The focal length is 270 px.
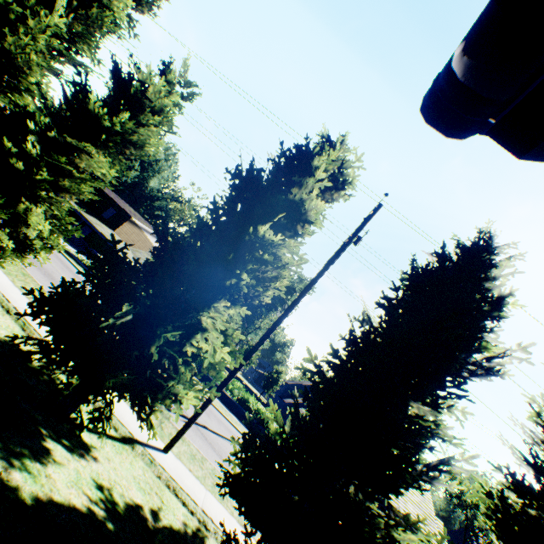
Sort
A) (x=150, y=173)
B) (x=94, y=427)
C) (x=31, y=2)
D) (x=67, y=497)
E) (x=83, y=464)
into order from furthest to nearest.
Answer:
(x=150, y=173), (x=31, y=2), (x=83, y=464), (x=94, y=427), (x=67, y=497)

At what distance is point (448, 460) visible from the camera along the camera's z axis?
5.31 m

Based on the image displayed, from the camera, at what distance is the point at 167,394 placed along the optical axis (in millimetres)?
6023

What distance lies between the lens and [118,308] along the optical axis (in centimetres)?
584

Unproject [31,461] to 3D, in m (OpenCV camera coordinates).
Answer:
(-3.69, 2.90, 4.17)

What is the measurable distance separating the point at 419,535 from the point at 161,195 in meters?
64.5

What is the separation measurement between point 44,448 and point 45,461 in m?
0.37

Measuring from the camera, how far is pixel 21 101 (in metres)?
10.3

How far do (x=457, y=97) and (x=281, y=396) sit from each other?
67499 millimetres

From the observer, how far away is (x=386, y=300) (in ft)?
25.3

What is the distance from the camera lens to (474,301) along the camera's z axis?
7.35 metres

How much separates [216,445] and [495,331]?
12.0 metres

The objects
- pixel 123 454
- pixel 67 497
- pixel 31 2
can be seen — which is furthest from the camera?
pixel 31 2

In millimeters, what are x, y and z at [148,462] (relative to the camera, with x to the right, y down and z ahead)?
(-3243, 5004, 7133)

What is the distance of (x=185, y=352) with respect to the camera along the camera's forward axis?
22.4ft

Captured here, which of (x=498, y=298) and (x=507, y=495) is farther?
(x=507, y=495)

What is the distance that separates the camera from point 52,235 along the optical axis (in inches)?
303

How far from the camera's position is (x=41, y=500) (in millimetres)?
3693

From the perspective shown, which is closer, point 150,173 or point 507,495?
point 507,495

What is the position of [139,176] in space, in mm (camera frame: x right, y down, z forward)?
(-27865, -20160, 57344)

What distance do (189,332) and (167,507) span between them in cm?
408

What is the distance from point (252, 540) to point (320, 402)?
17.3 ft

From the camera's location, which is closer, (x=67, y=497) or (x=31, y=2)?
(x=67, y=497)
